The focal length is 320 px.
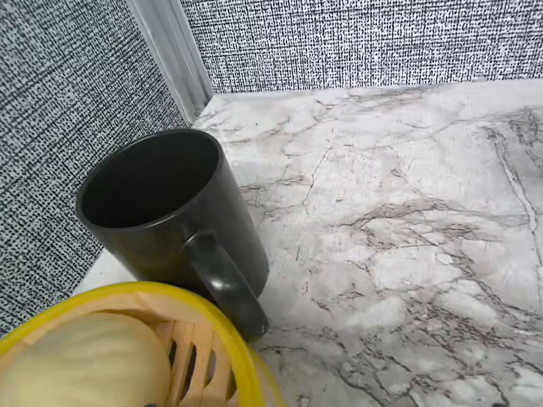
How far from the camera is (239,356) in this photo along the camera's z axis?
0.12m

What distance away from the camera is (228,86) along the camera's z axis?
47.8 centimetres

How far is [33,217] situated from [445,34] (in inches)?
17.63

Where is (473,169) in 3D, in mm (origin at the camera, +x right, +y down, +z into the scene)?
(173, -27, 259)

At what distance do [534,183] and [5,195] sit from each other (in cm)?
42.4

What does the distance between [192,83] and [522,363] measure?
0.45 metres

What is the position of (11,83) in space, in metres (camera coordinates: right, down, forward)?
(-0.209, -0.090, 0.306)

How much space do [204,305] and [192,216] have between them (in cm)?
3.9

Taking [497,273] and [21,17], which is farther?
[21,17]

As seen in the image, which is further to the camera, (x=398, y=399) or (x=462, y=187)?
(x=462, y=187)

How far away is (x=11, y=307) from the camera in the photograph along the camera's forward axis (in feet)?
0.95

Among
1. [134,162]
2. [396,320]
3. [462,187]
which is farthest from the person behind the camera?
[462,187]

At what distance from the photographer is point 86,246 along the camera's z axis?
0.34 metres

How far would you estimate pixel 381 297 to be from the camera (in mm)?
203

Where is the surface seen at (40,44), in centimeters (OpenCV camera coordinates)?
(-19.8, -12.7, 32.7)

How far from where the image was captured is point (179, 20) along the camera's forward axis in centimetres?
44.0

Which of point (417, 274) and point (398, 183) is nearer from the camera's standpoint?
point (417, 274)

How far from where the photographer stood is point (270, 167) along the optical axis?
329 mm

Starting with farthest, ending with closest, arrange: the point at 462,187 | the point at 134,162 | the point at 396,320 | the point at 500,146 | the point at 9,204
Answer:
1. the point at 9,204
2. the point at 500,146
3. the point at 462,187
4. the point at 134,162
5. the point at 396,320

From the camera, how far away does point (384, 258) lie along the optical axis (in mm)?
222

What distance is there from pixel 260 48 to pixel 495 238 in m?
0.35

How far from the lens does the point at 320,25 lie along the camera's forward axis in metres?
0.40

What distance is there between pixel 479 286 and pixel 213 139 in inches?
7.31
